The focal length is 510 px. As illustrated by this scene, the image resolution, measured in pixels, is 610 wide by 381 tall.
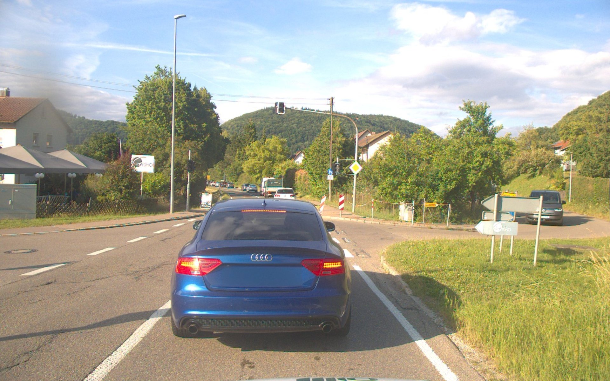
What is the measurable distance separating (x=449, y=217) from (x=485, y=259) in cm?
1596

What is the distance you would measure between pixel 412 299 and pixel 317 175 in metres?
49.1

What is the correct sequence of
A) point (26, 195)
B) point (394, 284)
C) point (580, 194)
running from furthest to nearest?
point (580, 194) → point (26, 195) → point (394, 284)

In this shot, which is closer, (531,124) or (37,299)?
(37,299)

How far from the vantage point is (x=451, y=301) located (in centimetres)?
665

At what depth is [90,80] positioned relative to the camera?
42947 mm

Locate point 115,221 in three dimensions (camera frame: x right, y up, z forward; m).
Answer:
(-8.56, -1.42, 22.59)

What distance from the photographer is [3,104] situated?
167 feet

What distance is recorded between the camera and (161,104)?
67.4 metres

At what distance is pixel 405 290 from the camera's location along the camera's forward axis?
806 cm

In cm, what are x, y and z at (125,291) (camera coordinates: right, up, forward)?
(-276, -148, 769)

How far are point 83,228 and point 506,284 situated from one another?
16.9 metres

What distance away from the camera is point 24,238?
56.7 ft

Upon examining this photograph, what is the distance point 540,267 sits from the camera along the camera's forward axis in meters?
11.5

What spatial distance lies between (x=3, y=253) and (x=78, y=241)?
108 inches

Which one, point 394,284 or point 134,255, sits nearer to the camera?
point 394,284

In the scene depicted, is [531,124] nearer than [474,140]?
No

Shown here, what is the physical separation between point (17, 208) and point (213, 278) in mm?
21860

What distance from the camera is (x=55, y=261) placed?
11.4 meters

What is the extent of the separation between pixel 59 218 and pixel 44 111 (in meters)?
32.8

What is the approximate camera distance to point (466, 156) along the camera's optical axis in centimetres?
2967

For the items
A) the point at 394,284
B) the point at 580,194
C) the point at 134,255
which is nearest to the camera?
the point at 394,284

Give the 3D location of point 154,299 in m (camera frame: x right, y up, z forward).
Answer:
(-2.16, -1.49, 7.14)
